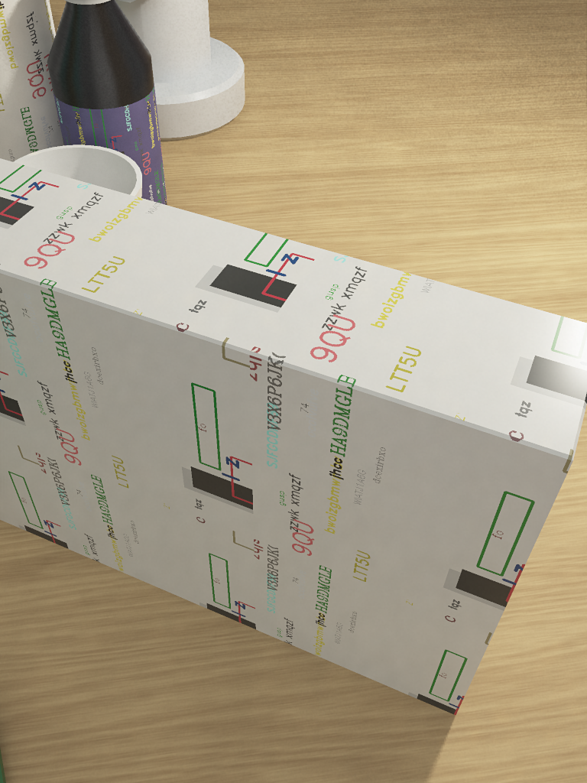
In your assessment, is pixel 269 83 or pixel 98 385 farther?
pixel 269 83

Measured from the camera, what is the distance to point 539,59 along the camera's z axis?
0.721 m

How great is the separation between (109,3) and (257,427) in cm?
30.4

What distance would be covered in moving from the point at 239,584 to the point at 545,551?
146 mm

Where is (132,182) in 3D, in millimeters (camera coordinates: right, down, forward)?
(-91, -118, 436)

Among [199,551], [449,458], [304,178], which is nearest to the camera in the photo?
[449,458]

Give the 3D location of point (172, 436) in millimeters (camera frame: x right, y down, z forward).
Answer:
(-39, 15, 251)

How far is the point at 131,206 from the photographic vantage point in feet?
0.835

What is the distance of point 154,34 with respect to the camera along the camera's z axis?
0.566 metres

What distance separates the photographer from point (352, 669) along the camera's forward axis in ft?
1.024

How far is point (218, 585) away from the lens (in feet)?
1.019

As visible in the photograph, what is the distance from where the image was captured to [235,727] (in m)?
0.298

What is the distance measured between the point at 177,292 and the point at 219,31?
2.007ft

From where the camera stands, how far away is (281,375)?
0.209m

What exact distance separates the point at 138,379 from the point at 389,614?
120 mm

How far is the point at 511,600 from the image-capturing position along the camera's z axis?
338 mm

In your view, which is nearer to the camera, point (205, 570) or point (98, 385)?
point (98, 385)

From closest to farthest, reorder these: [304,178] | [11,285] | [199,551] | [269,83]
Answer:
1. [11,285]
2. [199,551]
3. [304,178]
4. [269,83]

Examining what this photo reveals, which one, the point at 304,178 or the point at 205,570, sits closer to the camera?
the point at 205,570

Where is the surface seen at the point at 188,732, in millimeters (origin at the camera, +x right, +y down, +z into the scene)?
(-40, 130, 296)

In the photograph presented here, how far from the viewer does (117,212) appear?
252 mm

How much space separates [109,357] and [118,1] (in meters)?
0.426

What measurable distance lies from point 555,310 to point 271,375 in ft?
1.028
